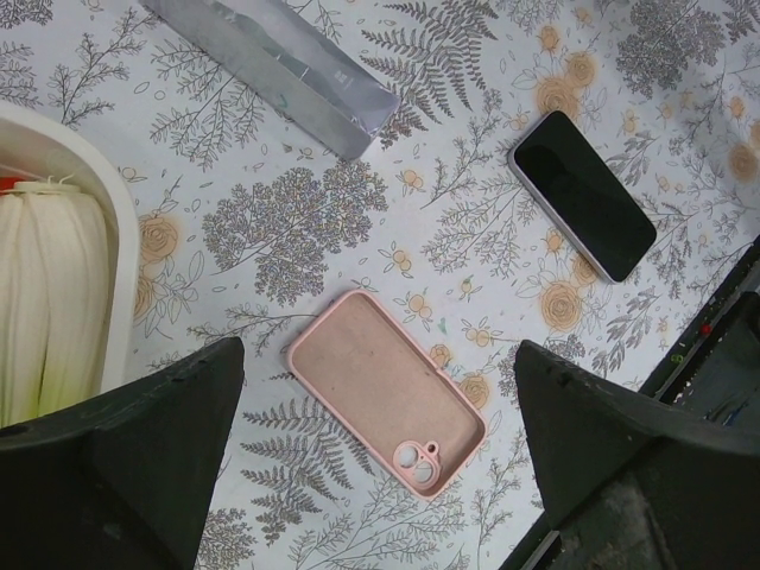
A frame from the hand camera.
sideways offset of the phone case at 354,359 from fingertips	left by 1.8 cm
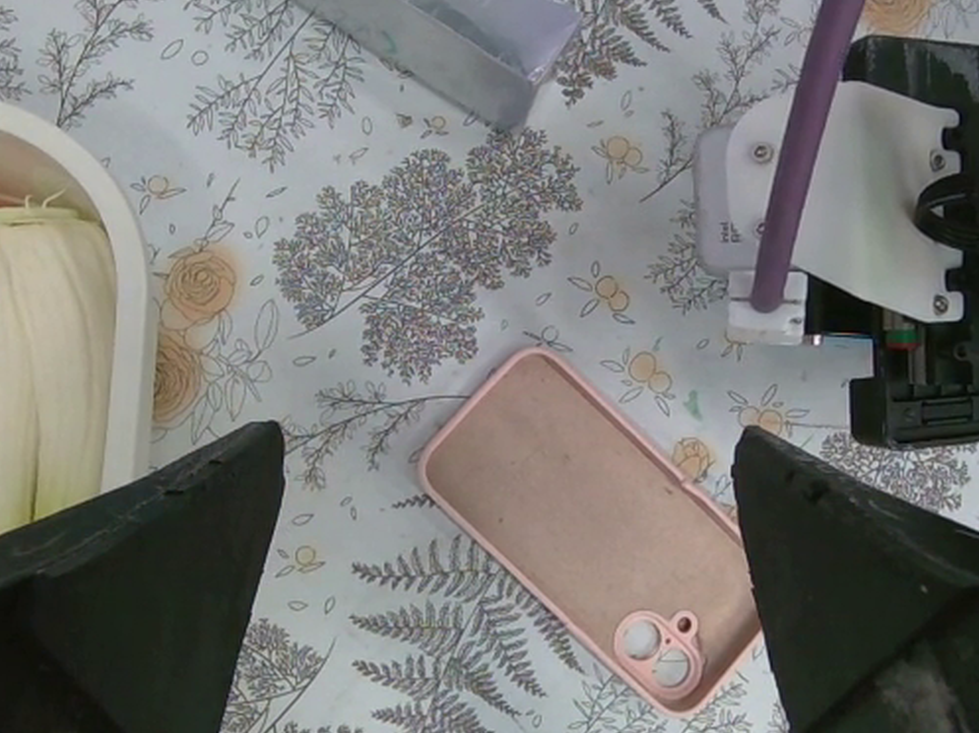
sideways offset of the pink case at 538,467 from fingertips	right by 1.2 cm
